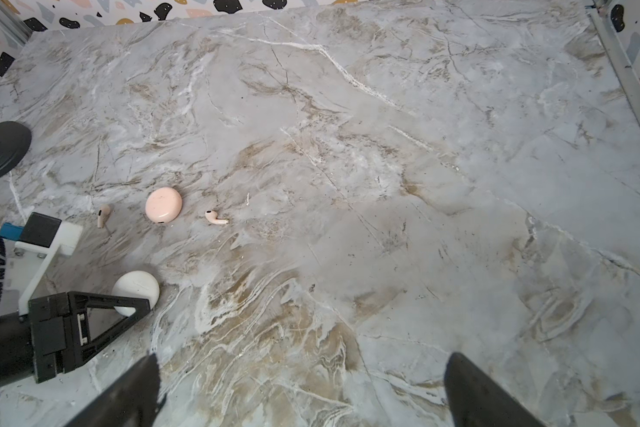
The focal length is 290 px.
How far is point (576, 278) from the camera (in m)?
0.300
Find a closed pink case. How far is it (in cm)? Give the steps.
Position in the image: (162, 205)
Edges: (155, 222), (172, 188)
Apparent size = sqrt((172 - 155)**2 + (222 - 188)**2) = 38 px
Actual size ~ 4.9 cm
Distance = focal length * actual size / apparent size = 290 * 4.9 / 38 = 37.4 cm
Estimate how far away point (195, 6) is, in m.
0.620
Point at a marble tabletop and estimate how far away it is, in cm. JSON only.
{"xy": [432, 172], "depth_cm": 37.6}
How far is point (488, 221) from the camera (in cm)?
33.8
